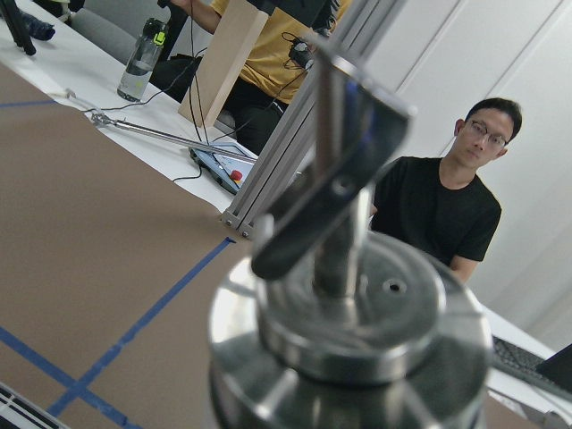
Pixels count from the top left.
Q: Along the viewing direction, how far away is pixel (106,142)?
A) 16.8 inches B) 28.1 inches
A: B
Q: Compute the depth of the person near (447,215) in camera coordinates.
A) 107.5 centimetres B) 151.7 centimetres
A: B
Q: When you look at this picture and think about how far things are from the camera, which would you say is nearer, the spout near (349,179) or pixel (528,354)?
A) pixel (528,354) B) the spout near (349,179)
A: B
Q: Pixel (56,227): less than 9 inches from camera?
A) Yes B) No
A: B
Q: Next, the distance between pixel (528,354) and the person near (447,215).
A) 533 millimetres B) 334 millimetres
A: A
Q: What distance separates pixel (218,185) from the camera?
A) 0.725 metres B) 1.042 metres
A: B
